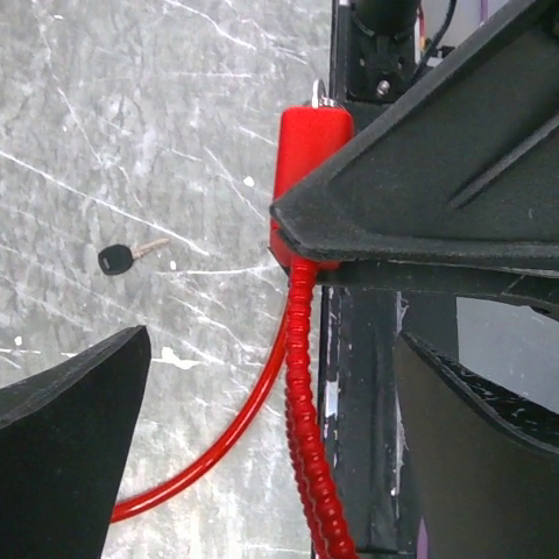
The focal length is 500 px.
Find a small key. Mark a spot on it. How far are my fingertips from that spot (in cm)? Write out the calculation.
Where the fingertips would meet: at (270, 341), depth ≈ 14.9 cm
Small key: at (119, 256), depth ≈ 44.2 cm
Forward = object depth − fingertip depth = 44.2 − 14.9 = 29.3 cm
Right of the fingertips ≈ -14.5 cm
Down from the fingertips ≈ -4.0 cm
Distance = √(forward² + right² + down²) = √(29.3² + (-14.5)² + (-4.0)²) = 32.9 cm
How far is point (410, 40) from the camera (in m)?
0.518
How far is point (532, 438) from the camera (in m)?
0.074
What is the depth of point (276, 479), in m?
0.409
